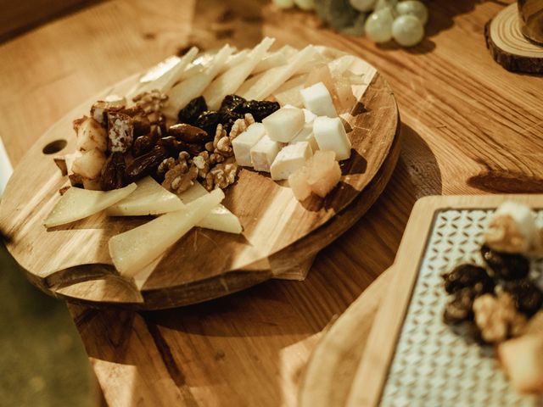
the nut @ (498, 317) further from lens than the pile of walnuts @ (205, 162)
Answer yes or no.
no

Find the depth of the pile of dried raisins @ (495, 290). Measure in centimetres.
47.8

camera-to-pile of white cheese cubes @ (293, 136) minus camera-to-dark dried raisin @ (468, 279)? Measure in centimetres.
16.5

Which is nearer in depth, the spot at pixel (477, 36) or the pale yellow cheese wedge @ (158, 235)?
pale yellow cheese wedge @ (158, 235)

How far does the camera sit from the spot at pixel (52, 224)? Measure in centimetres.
63.6

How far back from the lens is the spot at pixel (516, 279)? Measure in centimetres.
47.3

